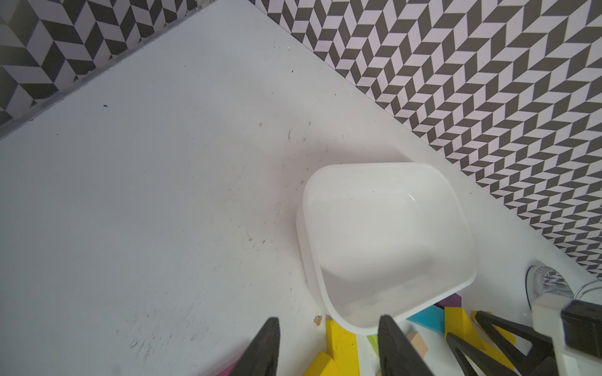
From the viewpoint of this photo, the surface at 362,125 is 15.5 inches away.
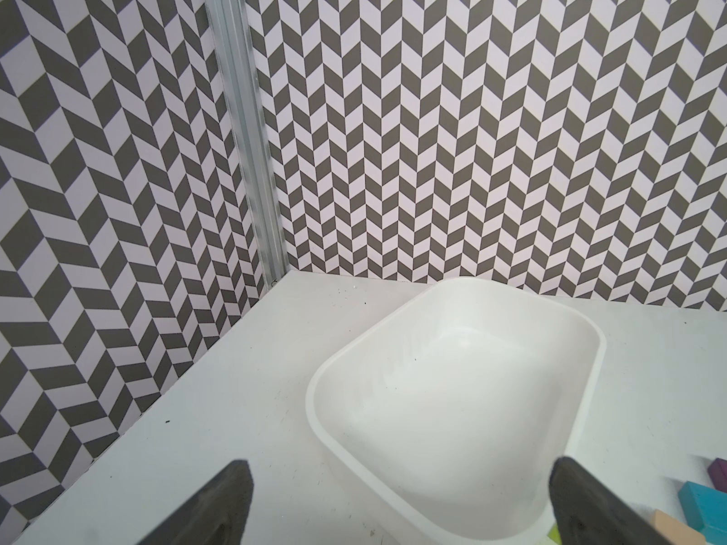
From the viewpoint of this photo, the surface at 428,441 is 9.3 inches away.
